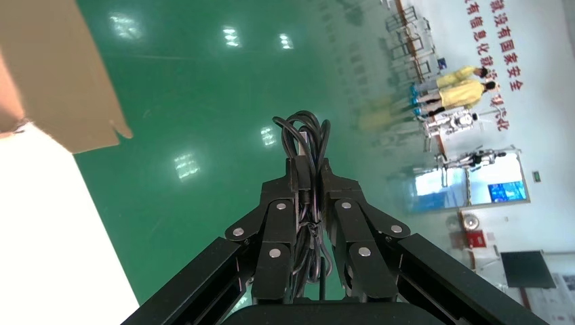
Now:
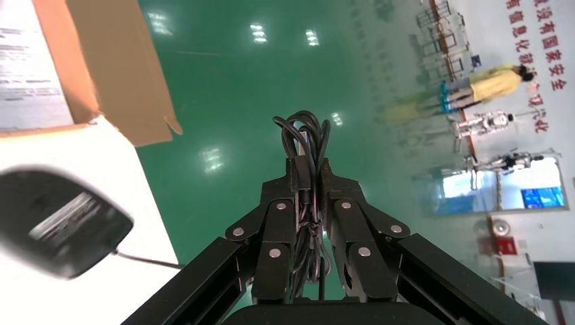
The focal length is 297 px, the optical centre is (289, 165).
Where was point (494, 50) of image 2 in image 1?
[458, 53]
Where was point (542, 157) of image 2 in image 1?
[504, 153]
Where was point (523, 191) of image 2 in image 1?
[489, 186]
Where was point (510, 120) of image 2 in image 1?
[475, 119]
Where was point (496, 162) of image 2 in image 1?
[463, 159]
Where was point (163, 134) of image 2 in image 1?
[109, 139]
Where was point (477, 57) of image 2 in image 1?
[443, 59]
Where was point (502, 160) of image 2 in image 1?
[469, 158]
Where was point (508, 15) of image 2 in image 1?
[469, 21]
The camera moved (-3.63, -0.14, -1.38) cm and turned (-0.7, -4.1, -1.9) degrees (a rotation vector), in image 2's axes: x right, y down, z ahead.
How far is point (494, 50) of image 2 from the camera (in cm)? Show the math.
In image 1: (458, 53)
Lens distortion: small
Without the rotation = (458, 53) rotated by (0.7, 4.1, 1.9) degrees = (492, 50)
Shift in x = 492 - 494 = -2 px, too small to triangulate
Depth by eye ≈ 373.2 cm
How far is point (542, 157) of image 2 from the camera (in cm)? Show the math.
In image 1: (504, 153)
Lens distortion: small
Without the rotation = (504, 153) rotated by (0.7, 4.1, 1.9) degrees = (539, 156)
Shift in x = 539 - 542 = -3 px, too small to triangulate
Depth by eye ≈ 342.3 cm
